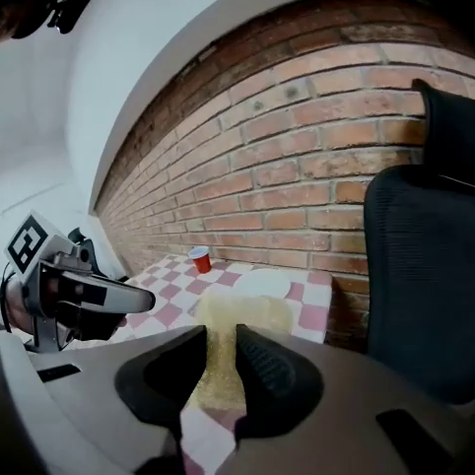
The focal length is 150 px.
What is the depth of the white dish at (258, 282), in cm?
43.3
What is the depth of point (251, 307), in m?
0.127
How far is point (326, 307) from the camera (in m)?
0.279
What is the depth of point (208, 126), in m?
0.382
